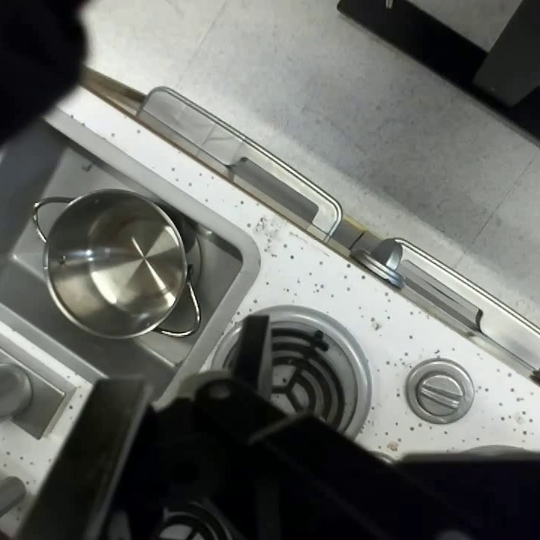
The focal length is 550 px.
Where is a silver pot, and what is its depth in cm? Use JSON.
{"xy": [115, 257], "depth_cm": 50.4}
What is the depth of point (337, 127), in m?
1.017
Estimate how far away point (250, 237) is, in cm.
45.0
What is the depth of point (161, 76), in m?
1.066
